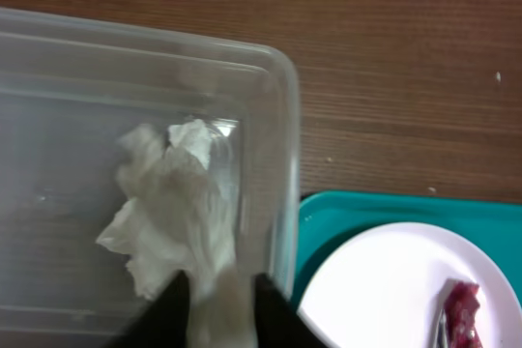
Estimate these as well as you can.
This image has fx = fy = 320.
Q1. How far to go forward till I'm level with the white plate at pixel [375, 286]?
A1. 119mm or so.

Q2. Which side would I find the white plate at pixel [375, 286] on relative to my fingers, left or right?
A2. Right!

